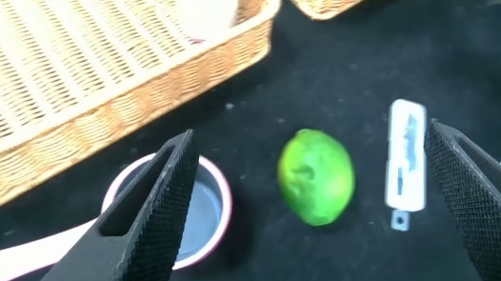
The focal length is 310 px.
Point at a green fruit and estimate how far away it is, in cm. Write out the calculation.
Pixel: (314, 166)
Opposite edges: (285, 148), (346, 204)
Span in the image = √((346 - 285)² + (204 - 148)²) = 83 px
Actual span ≈ 7.0 cm
Depth = focal length × actual span / span in the image = 310 × 7.0 / 83 = 26.1 cm
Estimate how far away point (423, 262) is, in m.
0.296
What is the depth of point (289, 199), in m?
0.265
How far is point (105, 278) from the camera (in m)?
0.064
